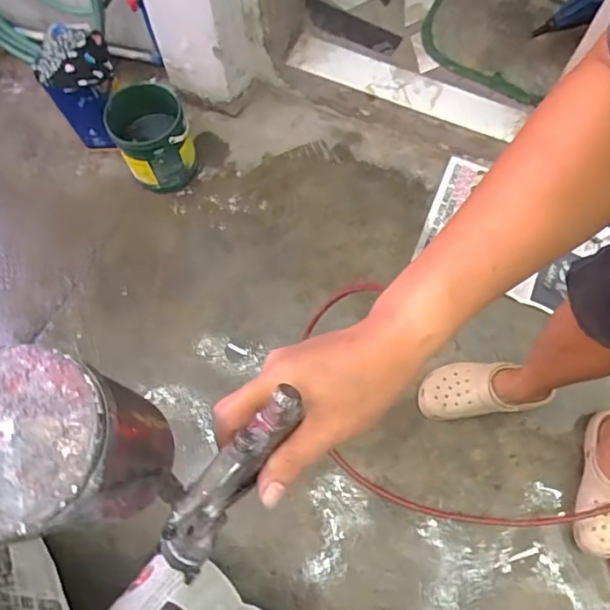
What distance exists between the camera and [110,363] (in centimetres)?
110.3

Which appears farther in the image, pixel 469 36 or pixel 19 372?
pixel 469 36

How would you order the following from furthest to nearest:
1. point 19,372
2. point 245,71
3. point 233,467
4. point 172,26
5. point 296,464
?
1. point 245,71
2. point 172,26
3. point 296,464
4. point 233,467
5. point 19,372

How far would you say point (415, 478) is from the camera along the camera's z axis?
3.508 feet

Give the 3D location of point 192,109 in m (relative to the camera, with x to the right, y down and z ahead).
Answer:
(-0.307, -0.534, 1.387)

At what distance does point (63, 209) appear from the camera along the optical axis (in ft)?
4.032

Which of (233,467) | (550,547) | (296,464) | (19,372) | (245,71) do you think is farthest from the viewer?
(245,71)

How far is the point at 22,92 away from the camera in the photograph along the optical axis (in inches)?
55.57

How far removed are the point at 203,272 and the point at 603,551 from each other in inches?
39.94

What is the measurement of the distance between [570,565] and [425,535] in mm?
286

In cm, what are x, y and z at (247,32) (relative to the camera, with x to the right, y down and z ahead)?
(-13.9, -65.8, 122.9)

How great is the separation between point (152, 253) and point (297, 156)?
0.443 metres

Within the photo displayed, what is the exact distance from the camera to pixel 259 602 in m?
0.963

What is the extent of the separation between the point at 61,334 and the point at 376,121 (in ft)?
3.013

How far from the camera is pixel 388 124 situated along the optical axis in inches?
50.81

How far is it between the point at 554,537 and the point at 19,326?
124.5 cm

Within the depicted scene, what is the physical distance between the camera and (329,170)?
1.314 m

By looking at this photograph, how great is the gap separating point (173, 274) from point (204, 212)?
0.184 m

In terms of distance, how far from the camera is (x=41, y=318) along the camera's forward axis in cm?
120.5

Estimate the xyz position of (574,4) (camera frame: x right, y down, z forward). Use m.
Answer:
(0.578, -0.644, 1.090)

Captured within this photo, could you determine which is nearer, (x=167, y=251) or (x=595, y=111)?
(x=595, y=111)

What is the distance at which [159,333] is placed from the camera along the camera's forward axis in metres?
1.146
